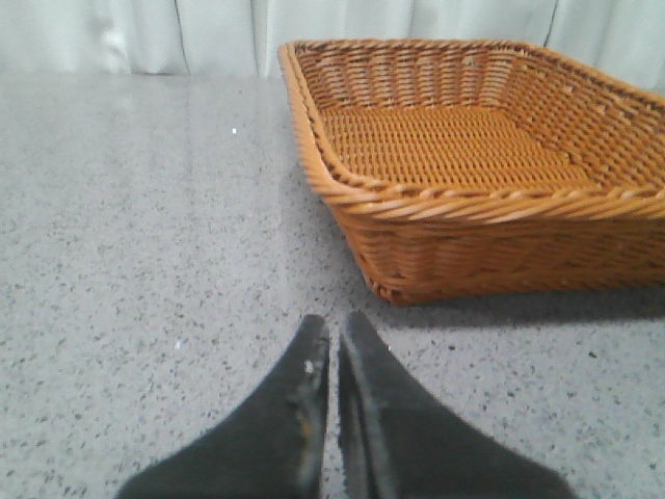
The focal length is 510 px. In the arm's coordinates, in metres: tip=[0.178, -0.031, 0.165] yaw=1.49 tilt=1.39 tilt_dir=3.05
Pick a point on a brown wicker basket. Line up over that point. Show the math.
Brown wicker basket: pixel (485, 165)
Spot straight below the gripper: below the picture
Error right in the picture ~ 0.117 m
Error up in the picture ~ 0.254 m
Picture right, in the arm's axes = (cos(yaw), sin(yaw)) = (cos(1.49), sin(1.49)) = (0.081, 0.997)
Picture up, in the arm's axes = (-sin(yaw), cos(yaw)) = (-0.997, 0.081)
Move = error right * picture right + error up * picture up = 0.117 * (0.081, 0.997) + 0.254 * (-0.997, 0.081) = (-0.244, 0.137) m
Goal = tip + move = (0.178, -0.031) + (-0.244, 0.137) = (-0.066, 0.106) m
Distance to move = sqrt((-0.244)**2 + 0.137**2) = 0.280 m
Lined up before moving (within 0.02 m)? 0.280 >= 0.02, so no
